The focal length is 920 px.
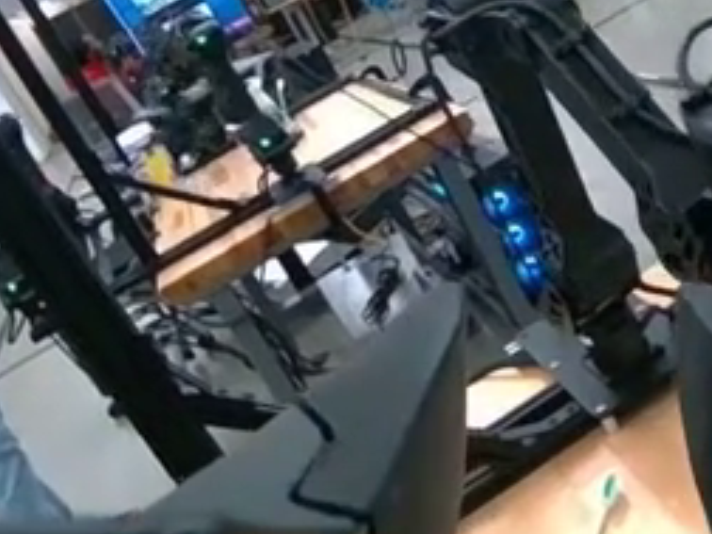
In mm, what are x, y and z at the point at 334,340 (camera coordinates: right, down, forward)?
(-56, 236, 3135)

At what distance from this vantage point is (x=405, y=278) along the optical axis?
9.913ft

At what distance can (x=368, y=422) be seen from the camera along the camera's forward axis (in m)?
0.072

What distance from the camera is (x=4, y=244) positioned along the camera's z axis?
2.315ft

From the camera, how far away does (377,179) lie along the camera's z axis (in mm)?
2033

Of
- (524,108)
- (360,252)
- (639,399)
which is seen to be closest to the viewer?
(524,108)

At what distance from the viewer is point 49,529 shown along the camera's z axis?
0.038 m

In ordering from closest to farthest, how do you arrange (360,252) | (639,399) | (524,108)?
(524,108)
(639,399)
(360,252)

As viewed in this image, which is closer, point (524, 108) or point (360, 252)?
point (524, 108)

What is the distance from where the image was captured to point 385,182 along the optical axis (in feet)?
6.696

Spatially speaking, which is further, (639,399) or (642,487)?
(639,399)

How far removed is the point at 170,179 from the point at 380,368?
2.745 metres

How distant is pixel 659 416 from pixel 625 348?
0.231ft

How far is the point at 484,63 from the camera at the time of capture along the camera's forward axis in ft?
2.206

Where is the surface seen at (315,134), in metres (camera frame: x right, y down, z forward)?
(-0.104, -0.368, 2.543)

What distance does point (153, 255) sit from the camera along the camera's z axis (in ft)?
7.146

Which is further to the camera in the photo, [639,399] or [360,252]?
[360,252]

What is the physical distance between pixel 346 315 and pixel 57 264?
2.394 m

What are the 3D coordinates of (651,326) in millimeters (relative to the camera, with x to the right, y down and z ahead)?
(284, 58, 860)

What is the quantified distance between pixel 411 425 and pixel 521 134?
2.207ft

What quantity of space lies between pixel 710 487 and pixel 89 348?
0.682 m

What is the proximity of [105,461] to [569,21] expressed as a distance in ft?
10.538

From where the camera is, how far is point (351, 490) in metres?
0.063
